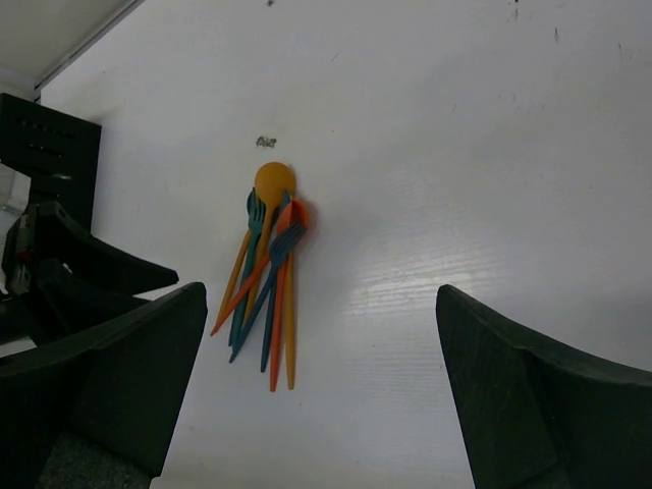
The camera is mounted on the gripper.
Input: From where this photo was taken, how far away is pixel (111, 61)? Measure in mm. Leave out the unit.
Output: 637
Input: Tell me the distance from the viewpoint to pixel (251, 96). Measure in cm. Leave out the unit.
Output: 45.8
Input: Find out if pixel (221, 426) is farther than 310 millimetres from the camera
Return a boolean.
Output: True
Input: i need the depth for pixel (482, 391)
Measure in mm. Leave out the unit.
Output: 102
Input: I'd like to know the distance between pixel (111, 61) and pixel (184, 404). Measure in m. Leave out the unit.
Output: 0.544
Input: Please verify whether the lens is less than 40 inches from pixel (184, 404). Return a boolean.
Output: True
